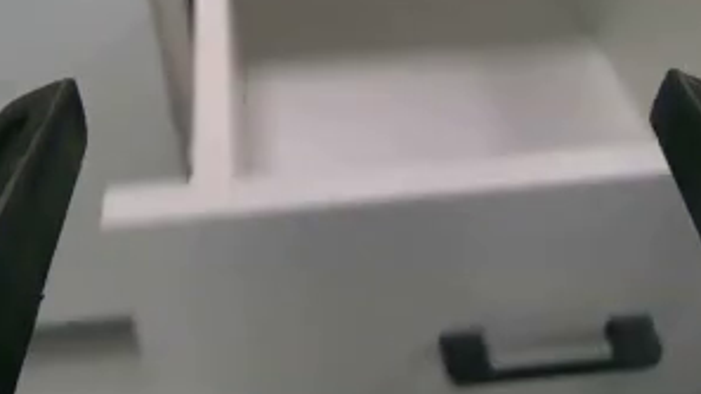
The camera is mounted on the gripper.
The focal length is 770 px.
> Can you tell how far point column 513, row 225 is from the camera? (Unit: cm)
About 30.9cm.
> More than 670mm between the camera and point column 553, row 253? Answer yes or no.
No.
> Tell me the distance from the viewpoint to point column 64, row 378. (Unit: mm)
About 768mm.
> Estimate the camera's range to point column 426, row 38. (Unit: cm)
About 58.4cm.
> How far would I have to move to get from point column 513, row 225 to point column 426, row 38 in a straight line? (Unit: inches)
About 12.0in.
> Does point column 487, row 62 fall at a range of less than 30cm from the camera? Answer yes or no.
No.
